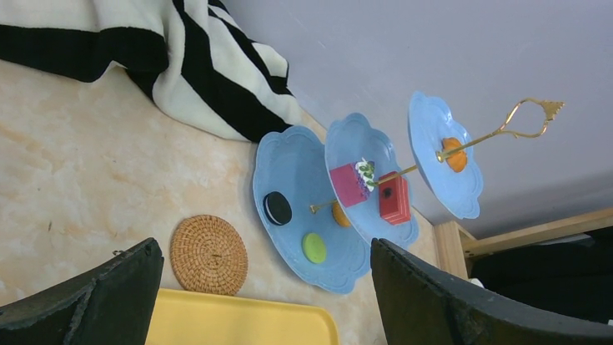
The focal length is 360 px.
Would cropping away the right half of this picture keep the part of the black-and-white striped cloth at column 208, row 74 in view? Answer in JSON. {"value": "yes"}
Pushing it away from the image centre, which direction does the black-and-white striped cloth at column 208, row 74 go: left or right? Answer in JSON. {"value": "left"}
